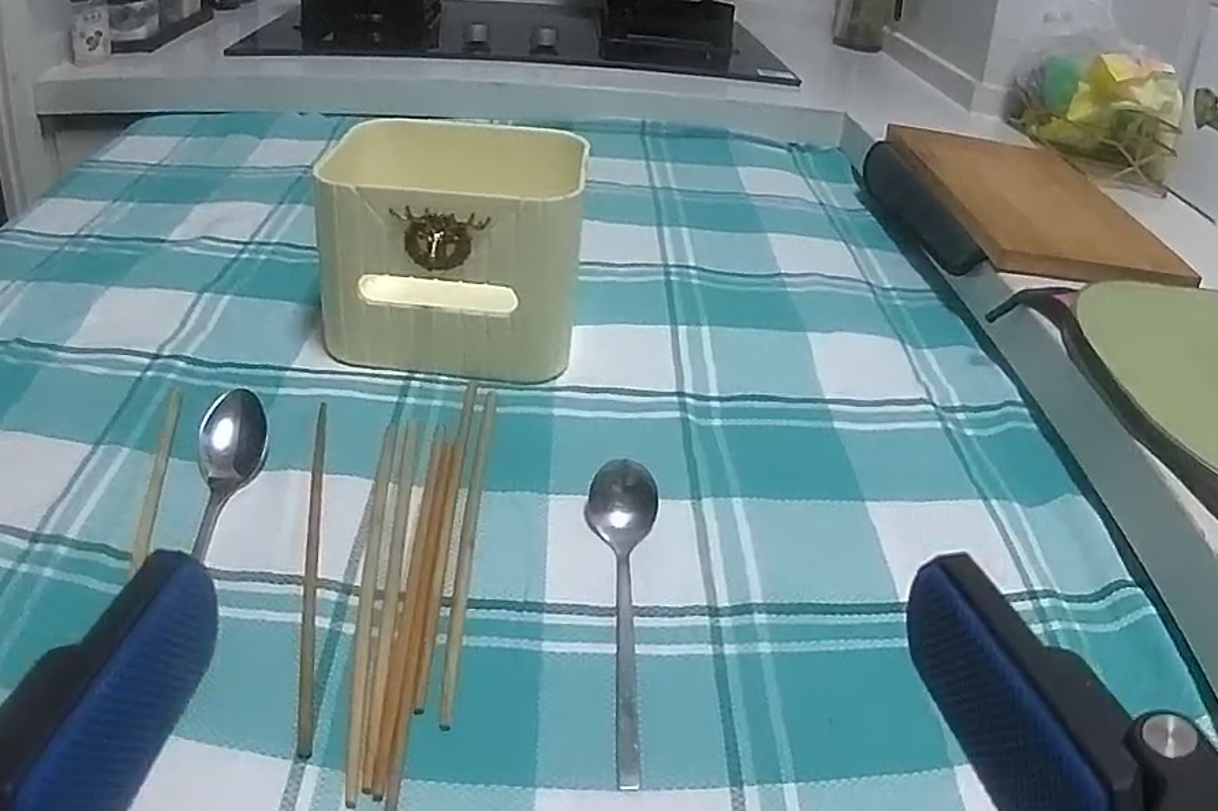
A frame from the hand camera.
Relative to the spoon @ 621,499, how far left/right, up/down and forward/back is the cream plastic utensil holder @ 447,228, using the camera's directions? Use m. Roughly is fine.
left: 0.09 m, then up: 0.14 m, then forward: 0.06 m
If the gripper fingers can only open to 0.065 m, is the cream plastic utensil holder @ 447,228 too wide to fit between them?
yes
